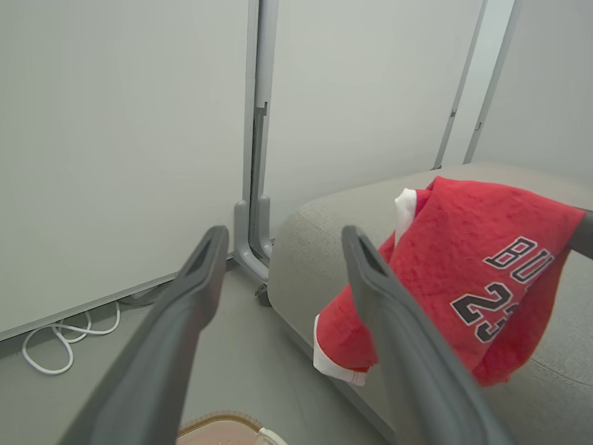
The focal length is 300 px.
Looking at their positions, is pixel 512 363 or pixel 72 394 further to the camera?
pixel 72 394

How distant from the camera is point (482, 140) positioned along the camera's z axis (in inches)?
52.41

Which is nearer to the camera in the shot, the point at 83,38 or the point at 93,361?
the point at 83,38

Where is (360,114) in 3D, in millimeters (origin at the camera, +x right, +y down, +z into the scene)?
(215, -365, 998)

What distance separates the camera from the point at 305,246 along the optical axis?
0.543 m

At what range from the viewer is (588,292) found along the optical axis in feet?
1.261

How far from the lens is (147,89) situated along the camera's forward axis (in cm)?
56.7

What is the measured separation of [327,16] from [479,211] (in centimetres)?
77.7

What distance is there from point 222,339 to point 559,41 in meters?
1.486

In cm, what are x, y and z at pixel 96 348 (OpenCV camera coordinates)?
(-43.9, 27.8, 65.0)

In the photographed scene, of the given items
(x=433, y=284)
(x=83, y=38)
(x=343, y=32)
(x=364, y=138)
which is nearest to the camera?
(x=433, y=284)

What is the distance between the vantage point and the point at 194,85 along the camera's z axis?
0.621m

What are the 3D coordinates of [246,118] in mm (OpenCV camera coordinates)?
(-124, -259, 735)

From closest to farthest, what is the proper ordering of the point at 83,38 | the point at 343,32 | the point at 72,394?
the point at 83,38 < the point at 72,394 < the point at 343,32

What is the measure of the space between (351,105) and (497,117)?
2.454 feet

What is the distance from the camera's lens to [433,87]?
1218mm

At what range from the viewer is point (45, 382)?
569mm

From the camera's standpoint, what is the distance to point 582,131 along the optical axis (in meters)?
1.031

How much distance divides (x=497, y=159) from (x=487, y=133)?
121mm

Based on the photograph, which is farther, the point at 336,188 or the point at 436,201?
the point at 336,188

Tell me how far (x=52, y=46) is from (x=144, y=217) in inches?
13.78

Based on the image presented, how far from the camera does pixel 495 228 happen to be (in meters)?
0.181

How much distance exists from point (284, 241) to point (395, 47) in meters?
0.805
